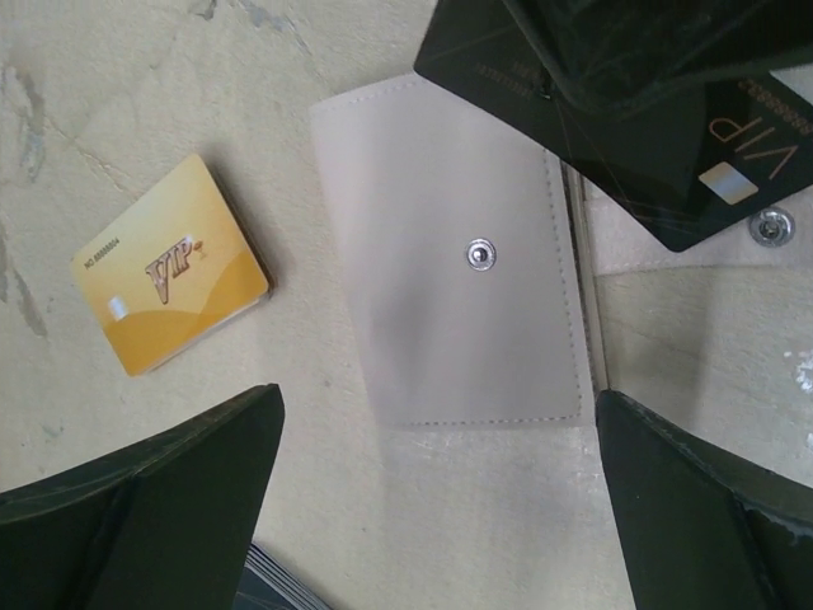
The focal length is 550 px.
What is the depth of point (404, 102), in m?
0.154
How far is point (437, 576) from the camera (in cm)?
20.7
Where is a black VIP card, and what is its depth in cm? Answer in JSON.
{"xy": [729, 145], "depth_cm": 11.4}
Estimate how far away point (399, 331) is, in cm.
17.5
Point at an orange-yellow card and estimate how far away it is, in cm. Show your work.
Position in the image: (168, 273)
Opposite edges: (128, 210), (206, 330)
Apparent span = sqrt((206 - 128)^2 + (330 - 210)^2) = 143 px
True span: about 5.4 cm
Distance from the camera = focal length * true span / apparent span = 550 * 5.4 / 143 = 20.8 cm
